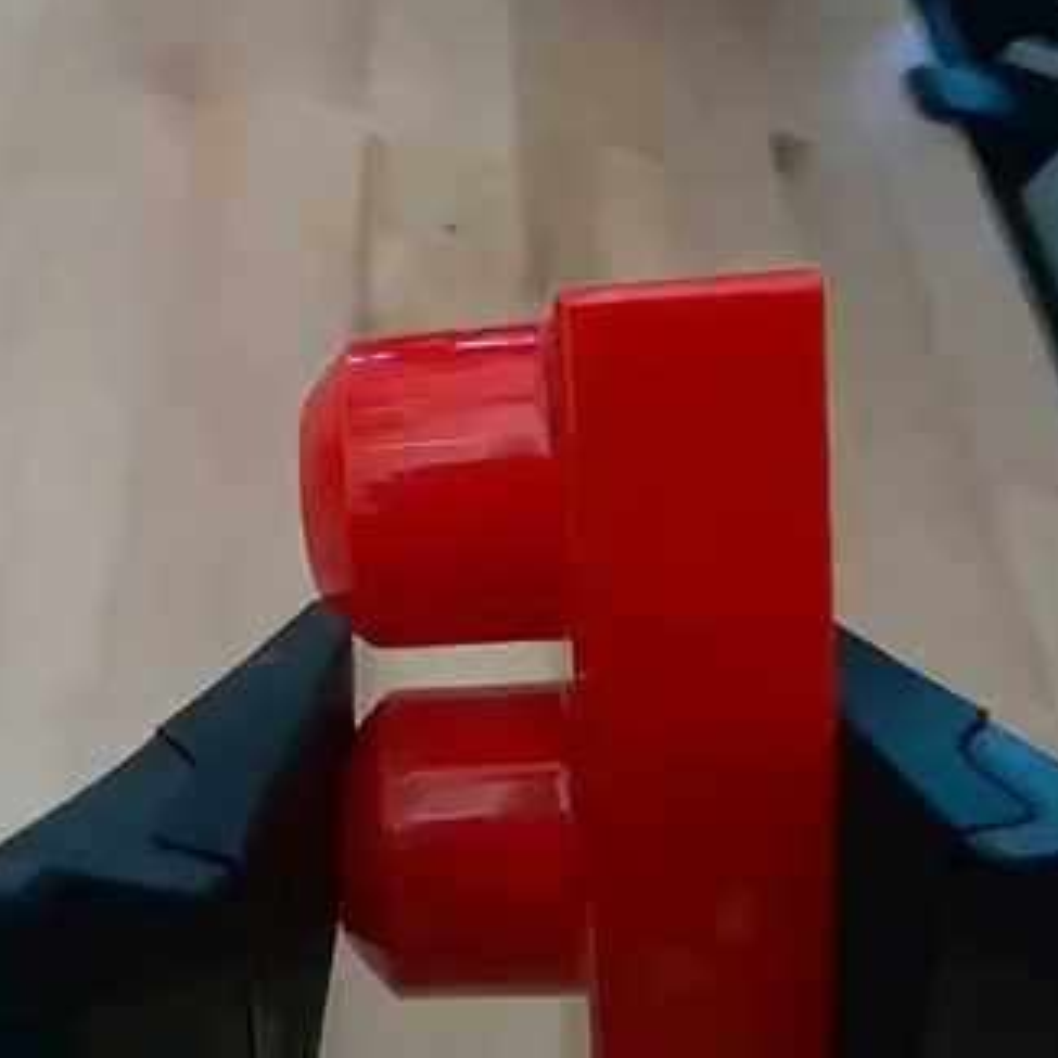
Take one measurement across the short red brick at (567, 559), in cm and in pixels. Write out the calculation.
Physical span ≈ 5.2 cm
Opposite edges: (560, 294), (580, 990)
Span in pixels = √((580 − 560)² + (990 − 294)²) = 696 px
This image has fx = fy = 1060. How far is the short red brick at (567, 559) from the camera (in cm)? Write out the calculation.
Distance = focal length × physical span ÷ span in pixels = 1060 × 5.2 ÷ 696 = 7.9 cm
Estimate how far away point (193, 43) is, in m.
0.302
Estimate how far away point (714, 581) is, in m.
0.072
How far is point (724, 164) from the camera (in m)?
0.342
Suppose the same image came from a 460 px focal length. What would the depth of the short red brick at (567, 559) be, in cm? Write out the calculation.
Distance = focal length × physical span ÷ span in pixels = 460 × 5.2 ÷ 696 = 3.4 cm
